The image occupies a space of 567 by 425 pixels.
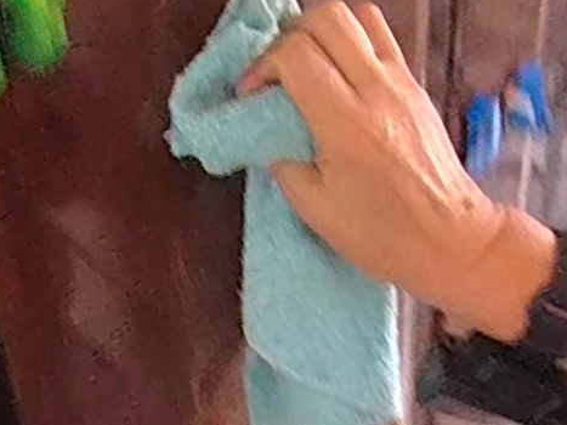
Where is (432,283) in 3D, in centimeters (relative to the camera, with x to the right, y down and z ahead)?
(6.3, 3.0, 33.6)

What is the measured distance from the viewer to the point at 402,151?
0.322 metres

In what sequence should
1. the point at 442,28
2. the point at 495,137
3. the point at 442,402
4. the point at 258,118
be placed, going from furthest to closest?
the point at 495,137
the point at 442,28
the point at 442,402
the point at 258,118

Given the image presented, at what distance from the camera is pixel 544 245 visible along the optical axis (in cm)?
34.0

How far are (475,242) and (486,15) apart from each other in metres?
0.194

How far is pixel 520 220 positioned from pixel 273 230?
110 millimetres

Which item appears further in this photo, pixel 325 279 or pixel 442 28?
pixel 442 28

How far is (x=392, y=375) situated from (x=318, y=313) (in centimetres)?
5.1

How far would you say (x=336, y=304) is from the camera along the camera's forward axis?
1.183 feet

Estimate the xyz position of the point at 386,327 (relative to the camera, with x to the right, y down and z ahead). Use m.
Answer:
(0.049, 0.055, 0.377)

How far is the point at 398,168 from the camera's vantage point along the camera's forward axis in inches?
12.67

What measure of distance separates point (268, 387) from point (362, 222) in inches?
4.89

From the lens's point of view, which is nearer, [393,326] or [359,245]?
[359,245]

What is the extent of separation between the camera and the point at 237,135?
32.3cm

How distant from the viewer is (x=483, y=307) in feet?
1.108

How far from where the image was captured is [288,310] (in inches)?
14.47

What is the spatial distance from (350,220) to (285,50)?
0.252ft

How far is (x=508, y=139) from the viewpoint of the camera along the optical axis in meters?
0.494

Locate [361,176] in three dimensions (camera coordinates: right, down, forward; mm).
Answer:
(32, -15, 323)

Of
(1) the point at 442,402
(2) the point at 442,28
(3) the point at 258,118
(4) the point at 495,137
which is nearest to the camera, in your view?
(3) the point at 258,118

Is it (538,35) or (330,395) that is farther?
(538,35)

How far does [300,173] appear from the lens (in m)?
0.334

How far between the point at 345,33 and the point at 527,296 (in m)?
0.134
